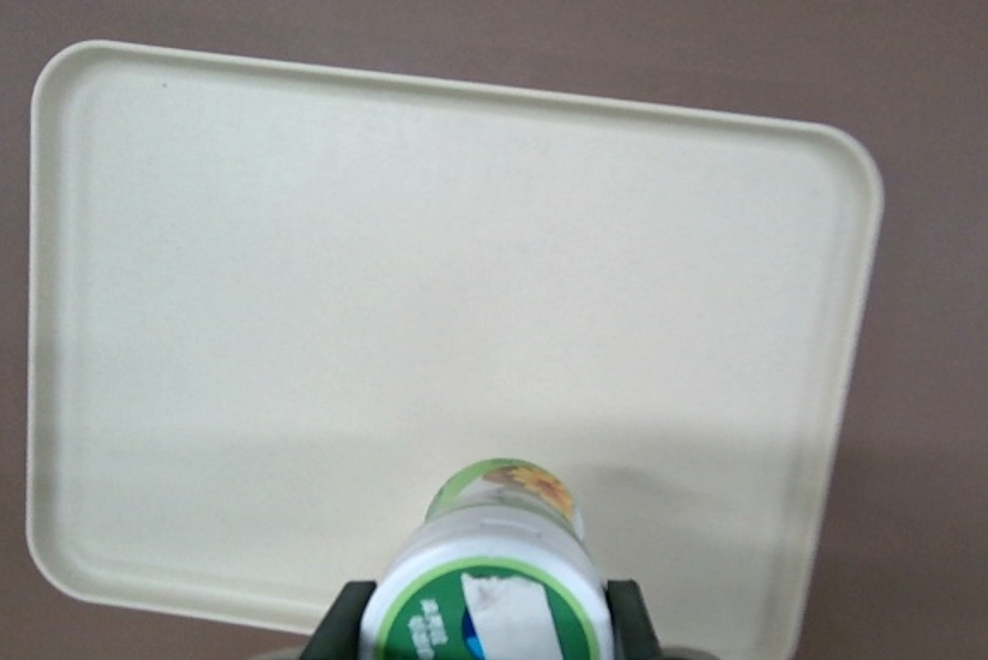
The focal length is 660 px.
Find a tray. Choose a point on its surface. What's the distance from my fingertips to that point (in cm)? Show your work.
Where the fingertips would meet: pixel (494, 605), depth ~ 15.5 cm
Tray: pixel (327, 287), depth ~ 31.2 cm
Ahead = object depth - fingertip depth = 31.2 - 15.5 = 15.7 cm
Right of the fingertips ~ -8.8 cm
Down from the fingertips ~ -9.6 cm
Total distance = sqrt(ahead**2 + right**2 + down**2) = sqrt(15.7**2 + (-8.8)**2 + (-9.6)**2) = 20.4 cm
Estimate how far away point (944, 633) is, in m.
0.324
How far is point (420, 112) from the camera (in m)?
0.299
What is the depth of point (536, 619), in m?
0.132
